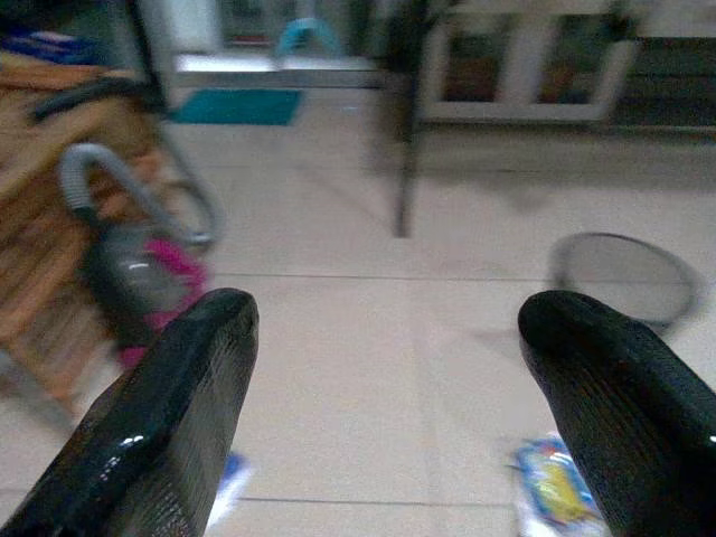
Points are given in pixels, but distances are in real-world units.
| the spot at pixel (182, 256) to the spot at pixel (72, 151) dist | 273 millimeters |
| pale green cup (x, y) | not in frame |
| the spot at pixel (602, 360) to the spot at pixel (39, 91) straight line | 1186 millimeters |
| printed wrapper position in the image | (550, 480) |
